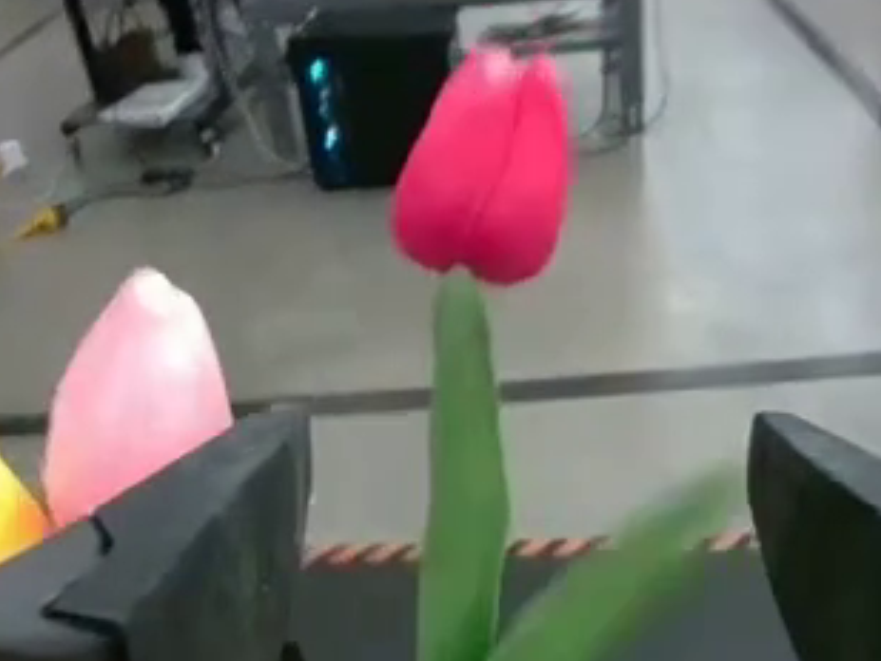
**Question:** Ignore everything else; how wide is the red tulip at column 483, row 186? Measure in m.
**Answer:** 0.026 m

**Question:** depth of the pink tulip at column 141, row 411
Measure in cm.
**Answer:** 15.1 cm

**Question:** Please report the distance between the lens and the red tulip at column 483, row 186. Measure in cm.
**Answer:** 15.0 cm

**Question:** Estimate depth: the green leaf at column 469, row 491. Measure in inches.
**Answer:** 6.1 in

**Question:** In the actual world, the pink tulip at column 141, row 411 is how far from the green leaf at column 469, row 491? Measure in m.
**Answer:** 0.055 m

